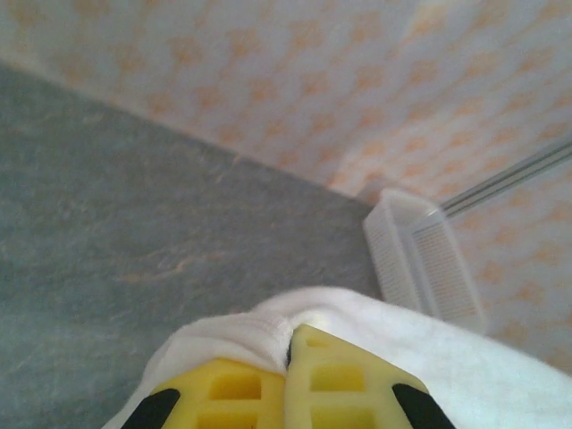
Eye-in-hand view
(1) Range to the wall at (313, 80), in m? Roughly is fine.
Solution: Around 0.62 meters
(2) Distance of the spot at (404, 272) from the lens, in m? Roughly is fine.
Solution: Around 0.73 meters
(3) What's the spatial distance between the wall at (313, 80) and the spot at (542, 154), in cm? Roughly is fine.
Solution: Around 58 centimeters
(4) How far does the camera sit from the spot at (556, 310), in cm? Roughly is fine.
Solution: Around 72 centimeters
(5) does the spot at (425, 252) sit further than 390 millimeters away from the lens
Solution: Yes
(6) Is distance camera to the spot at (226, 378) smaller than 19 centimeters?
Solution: Yes
